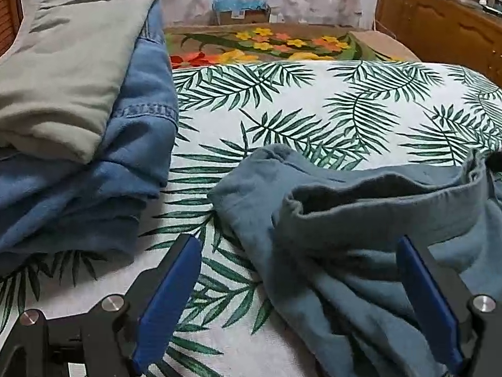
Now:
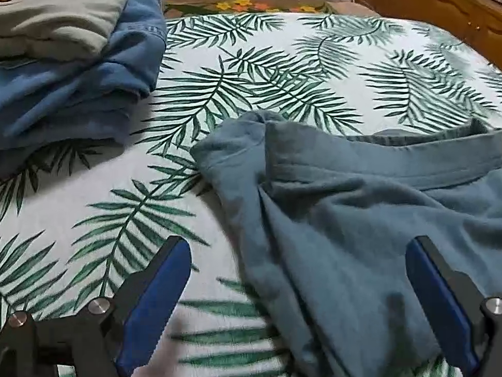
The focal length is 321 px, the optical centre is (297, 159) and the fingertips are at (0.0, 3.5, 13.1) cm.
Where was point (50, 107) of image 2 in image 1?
[40, 222]
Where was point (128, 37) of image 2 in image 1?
[128, 128]
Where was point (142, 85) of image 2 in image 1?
[150, 188]
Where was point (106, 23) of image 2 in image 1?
[98, 113]
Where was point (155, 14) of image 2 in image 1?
[162, 86]
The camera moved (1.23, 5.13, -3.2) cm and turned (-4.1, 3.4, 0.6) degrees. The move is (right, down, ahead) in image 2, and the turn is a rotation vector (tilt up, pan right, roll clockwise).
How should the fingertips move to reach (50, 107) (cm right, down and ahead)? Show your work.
In image 1: (40, 222)
Lens distortion: too large to triangulate
Estimated depth ≈ 13.9 cm
Right of the camera ≈ -13.9 cm
Down from the camera ≈ -2.9 cm
Offset = (right, down, depth) - fingertips = (-13.9, -2.9, 13.9) - (0.0, 3.5, 13.1) = (-13.9, -6.4, 0.8) cm
Between the fingers? no
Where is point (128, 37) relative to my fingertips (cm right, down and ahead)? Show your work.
In image 1: (128, 128)
Lens distortion: too large to triangulate
Estimated depth ≈ 16.8 cm
Right of the camera ≈ -10.5 cm
Down from the camera ≈ -7.6 cm
Offset = (right, down, depth) - fingertips = (-10.5, -7.6, 16.8) - (0.0, 3.5, 13.1) = (-10.5, -11.1, 3.7) cm
Between the fingers? no
